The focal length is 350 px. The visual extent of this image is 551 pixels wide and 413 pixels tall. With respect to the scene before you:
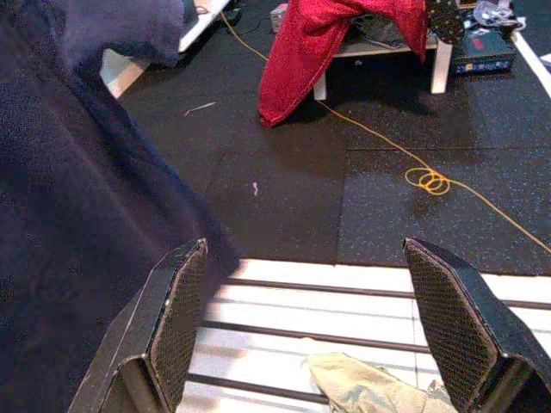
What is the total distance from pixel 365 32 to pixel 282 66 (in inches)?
12.33

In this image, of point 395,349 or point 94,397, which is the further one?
point 395,349

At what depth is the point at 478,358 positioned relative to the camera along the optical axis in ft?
0.235

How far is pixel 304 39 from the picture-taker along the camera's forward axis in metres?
1.023

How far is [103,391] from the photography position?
6.2cm

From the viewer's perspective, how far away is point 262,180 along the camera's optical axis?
3.596ft

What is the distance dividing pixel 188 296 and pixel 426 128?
115.7 cm

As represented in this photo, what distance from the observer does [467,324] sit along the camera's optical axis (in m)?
0.075

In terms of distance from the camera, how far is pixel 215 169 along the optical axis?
45.98 inches

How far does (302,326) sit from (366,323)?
14.2cm

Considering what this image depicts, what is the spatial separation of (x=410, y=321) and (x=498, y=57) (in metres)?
0.983

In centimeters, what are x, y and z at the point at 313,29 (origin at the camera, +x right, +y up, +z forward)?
(10.5, 49.9, 99.1)

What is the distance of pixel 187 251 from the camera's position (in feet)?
0.319

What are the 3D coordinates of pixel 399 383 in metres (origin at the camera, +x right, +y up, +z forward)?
(0.211, -0.311, 0.596)

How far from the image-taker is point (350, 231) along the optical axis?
907 mm

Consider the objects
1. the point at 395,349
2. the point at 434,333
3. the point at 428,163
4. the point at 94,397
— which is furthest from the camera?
the point at 428,163

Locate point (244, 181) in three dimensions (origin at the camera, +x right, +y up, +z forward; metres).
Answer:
(-0.106, 0.070, 1.108)

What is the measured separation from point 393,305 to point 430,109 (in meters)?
0.707

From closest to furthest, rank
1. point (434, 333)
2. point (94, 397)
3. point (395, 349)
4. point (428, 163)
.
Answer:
point (94, 397), point (434, 333), point (395, 349), point (428, 163)

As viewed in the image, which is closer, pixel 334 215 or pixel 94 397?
pixel 94 397

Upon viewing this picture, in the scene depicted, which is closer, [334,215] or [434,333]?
[434,333]

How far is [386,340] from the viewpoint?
28.87 inches

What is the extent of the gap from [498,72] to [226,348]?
126.5 centimetres
